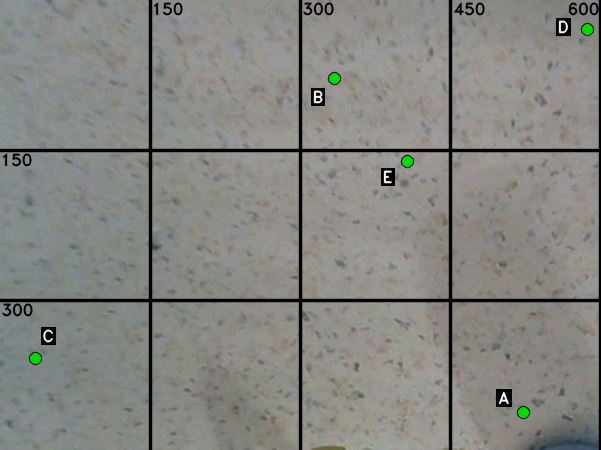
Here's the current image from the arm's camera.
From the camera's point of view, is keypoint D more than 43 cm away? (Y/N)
N.
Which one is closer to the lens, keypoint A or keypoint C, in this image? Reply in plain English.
Measured from the camera, the closer of keypoint A and keypoint C is keypoint A.
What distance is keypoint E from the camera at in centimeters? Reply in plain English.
In this image, the depth of keypoint E is roughly 23.9 cm.
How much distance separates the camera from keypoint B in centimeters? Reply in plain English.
The depth of keypoint B is 24.7 cm.
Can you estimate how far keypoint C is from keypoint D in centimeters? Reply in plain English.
The direct distance between keypoint D and keypoint C works out to 27.2 cm.
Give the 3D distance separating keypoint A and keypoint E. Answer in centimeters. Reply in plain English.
Going straight from keypoint A to keypoint E covers 10.6 cm.
